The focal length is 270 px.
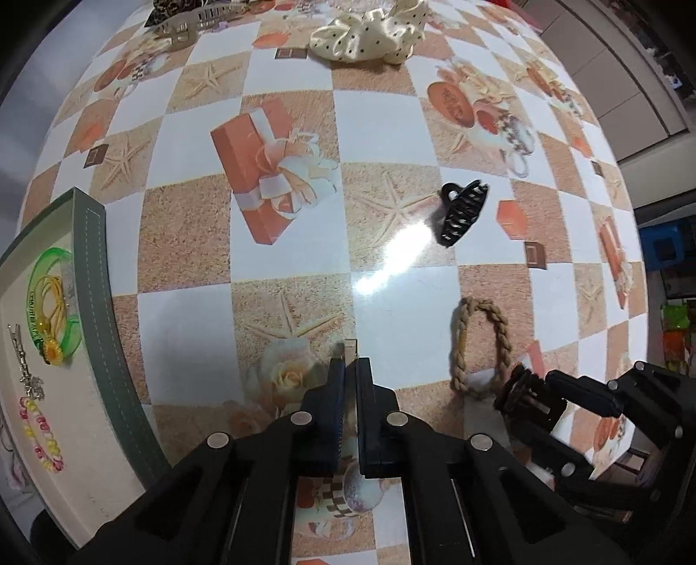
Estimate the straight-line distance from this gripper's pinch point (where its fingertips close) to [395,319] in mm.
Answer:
36

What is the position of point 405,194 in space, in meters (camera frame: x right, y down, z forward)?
(0.032, -0.061, 0.150)

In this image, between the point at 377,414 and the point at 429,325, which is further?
the point at 429,325

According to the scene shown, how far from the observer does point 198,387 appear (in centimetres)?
12.5

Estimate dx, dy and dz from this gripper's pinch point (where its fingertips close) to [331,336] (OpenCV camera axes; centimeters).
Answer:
(-1.0, -1.4, 0.8)

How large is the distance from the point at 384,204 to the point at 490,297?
8.7 centimetres

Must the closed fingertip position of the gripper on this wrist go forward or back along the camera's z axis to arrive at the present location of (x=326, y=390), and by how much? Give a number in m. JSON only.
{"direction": "back", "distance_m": 0.034}

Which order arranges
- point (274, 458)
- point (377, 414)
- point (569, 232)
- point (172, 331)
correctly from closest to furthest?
point (274, 458) < point (377, 414) < point (172, 331) < point (569, 232)

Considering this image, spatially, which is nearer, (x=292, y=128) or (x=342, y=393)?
(x=342, y=393)

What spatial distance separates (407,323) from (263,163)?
0.407ft

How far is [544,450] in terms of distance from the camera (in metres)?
0.097

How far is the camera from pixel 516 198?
164mm

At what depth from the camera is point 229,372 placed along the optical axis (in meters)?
0.129

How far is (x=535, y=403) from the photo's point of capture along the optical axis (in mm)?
124

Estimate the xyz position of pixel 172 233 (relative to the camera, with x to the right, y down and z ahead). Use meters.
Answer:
(-0.103, -0.037, 0.128)

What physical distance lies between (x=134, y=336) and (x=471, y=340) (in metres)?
0.203

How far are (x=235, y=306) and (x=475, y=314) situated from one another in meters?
0.139

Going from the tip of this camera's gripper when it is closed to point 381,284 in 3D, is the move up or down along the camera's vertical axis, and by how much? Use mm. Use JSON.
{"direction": "up", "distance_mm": 42}

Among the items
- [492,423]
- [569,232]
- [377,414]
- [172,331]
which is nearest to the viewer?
[377,414]

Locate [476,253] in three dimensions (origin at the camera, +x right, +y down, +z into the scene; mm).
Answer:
(78, -27, 154)

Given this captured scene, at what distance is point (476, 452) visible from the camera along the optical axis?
0.059 m

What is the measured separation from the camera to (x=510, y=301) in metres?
0.157

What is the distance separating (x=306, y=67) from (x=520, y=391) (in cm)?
25.7

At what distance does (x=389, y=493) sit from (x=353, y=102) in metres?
0.260

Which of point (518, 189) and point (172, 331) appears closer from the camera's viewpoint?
point (172, 331)

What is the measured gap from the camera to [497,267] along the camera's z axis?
156 mm

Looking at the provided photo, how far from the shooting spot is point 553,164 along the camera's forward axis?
17.7 cm
